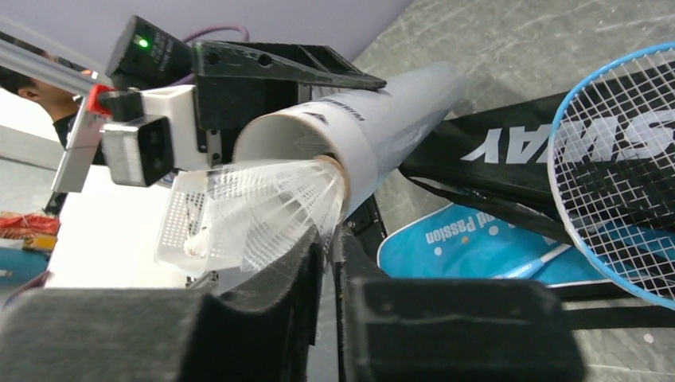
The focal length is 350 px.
Operator: Is the closest approach of the TCP's axis to the white tube near <361, 125> within 0.9 centimeters? Yes or no?
Robot: No
Operator: How far is it from the fingertips to the white shuttlecock near <273, 198>?
Robot: 3.6 centimeters
Operator: Tell me whether the jaws would still fall short of the white tube near <361, 125> once pushed 9 centimeters along their axis. Yes or no?
Robot: No
Operator: Tell me whether the light-blue-framed racket near <610, 149> is left or right of the end effector.
Robot: Right
